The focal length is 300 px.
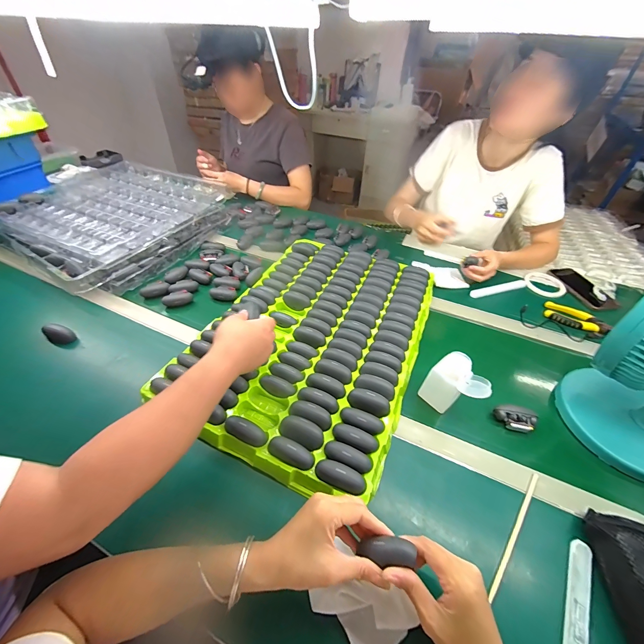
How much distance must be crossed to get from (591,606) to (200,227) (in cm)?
101.3

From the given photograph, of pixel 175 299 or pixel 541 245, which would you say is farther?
pixel 541 245

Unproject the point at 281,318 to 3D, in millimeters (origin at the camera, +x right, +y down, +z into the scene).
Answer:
(-88, -7, 636)

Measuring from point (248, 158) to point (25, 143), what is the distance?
630mm

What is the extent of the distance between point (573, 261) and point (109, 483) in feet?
3.999

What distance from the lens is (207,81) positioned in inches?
34.01

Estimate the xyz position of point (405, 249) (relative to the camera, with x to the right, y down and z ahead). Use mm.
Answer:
(256, -222, 919)

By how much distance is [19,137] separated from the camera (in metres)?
0.763

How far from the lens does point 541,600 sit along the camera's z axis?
0.348 meters

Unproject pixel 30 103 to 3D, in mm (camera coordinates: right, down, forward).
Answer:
(-757, -567, 743)

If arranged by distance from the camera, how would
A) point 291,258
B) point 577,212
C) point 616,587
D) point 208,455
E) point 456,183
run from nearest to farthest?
point 616,587 < point 208,455 < point 291,258 < point 456,183 < point 577,212

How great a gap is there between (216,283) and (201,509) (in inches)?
18.77

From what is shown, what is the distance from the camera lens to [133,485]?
0.304 meters

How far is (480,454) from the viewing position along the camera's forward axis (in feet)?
1.572

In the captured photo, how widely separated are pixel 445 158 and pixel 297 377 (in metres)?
0.761

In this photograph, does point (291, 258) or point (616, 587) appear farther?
point (291, 258)

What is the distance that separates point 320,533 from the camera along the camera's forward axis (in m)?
0.300

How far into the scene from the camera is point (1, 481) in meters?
0.254

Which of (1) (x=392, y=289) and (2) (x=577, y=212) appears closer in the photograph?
(1) (x=392, y=289)

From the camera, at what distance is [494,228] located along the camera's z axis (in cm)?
88.4

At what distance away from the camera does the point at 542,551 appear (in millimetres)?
387

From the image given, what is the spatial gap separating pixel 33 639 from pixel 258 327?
0.357 meters

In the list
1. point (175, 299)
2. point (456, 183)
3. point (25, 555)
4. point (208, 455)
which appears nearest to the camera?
point (25, 555)
